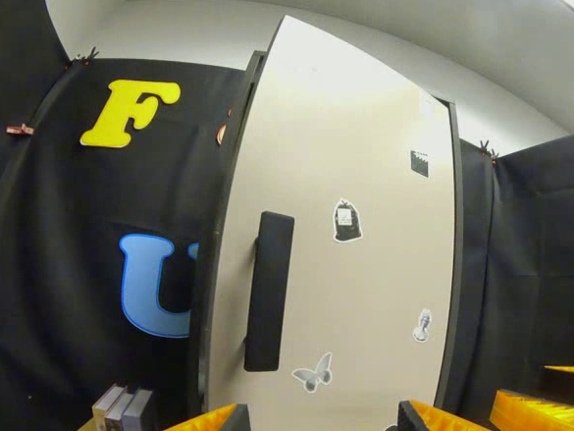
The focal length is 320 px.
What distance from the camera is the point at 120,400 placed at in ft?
1.502

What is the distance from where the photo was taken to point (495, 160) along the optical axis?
1.315 metres

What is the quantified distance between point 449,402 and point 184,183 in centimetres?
133.8

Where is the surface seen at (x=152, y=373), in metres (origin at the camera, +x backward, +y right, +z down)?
(-0.712, -0.391, 0.476)

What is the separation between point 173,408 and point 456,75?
2.205 meters

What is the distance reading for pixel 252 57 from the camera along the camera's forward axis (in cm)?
51.3

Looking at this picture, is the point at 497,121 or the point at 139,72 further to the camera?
the point at 497,121

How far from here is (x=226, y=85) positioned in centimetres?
106.3

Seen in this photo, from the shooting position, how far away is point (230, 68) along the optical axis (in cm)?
109.7

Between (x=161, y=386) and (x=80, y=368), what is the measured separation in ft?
0.857

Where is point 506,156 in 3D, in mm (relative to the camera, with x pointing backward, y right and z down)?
(-1242, 1050, -372)

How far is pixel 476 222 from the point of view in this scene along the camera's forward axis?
1.181m

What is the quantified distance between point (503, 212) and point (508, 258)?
0.259 metres

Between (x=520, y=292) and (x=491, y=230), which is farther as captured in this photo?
(x=491, y=230)

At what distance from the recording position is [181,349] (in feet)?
2.473

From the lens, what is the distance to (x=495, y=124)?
1.431 m

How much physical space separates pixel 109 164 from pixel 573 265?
1.664 metres

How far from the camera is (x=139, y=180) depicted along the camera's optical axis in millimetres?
874

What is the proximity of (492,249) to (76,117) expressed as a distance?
1.770 m

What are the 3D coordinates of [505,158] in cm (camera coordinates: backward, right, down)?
(-125.0, 104.9, -36.2)

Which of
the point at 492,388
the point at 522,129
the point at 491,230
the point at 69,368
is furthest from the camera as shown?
the point at 522,129

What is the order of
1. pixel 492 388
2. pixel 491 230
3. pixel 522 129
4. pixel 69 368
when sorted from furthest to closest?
1. pixel 522 129
2. pixel 491 230
3. pixel 492 388
4. pixel 69 368
